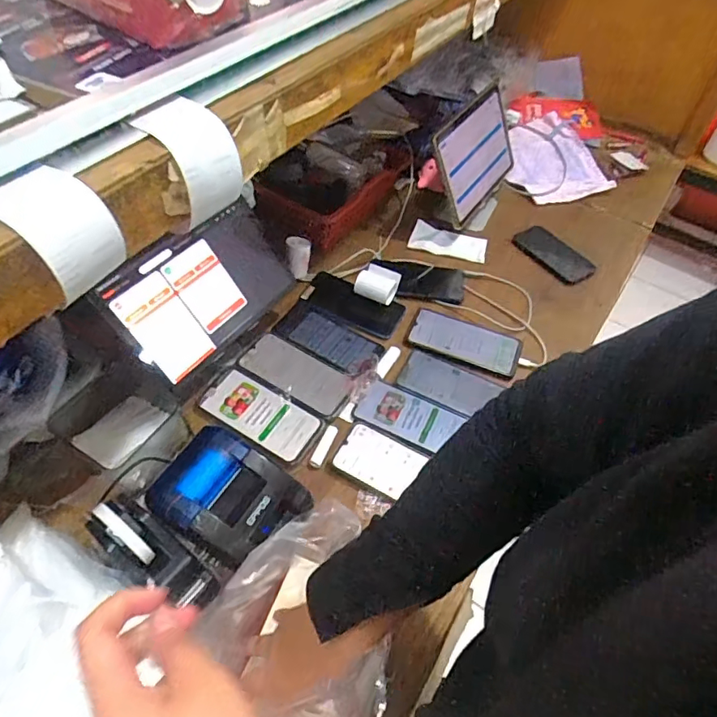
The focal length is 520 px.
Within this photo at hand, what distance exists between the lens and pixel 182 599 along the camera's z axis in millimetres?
510

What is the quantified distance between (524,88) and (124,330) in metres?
1.109

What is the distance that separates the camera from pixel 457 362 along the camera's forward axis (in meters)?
0.789

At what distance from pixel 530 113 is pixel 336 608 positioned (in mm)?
1230

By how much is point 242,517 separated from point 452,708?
285 mm

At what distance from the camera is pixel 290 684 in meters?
0.419

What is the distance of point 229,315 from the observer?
0.732m

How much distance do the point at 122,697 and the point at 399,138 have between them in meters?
1.009

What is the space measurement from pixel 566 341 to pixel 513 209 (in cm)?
29.6

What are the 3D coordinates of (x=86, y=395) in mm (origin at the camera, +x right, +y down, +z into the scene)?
(-330, 45, 634)

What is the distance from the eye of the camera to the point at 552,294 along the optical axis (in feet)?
3.046

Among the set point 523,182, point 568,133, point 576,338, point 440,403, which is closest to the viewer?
point 440,403

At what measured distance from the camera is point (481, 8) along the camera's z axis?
733mm

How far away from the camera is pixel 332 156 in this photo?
945mm

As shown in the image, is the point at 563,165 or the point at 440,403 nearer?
the point at 440,403

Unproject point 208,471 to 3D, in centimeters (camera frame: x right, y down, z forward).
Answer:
(-16.4, 12.4, 57.4)

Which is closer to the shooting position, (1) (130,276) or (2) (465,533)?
(2) (465,533)

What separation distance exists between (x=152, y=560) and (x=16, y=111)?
1.423 ft

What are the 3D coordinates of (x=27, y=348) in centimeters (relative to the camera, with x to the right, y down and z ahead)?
(-38.6, -1.2, 60.9)

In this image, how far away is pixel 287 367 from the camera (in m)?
0.767

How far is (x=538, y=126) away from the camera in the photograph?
48.27 inches

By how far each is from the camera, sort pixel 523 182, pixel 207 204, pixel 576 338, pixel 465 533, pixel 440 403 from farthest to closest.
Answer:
pixel 523 182 → pixel 576 338 → pixel 440 403 → pixel 207 204 → pixel 465 533

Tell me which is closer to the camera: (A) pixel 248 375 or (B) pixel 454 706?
(B) pixel 454 706
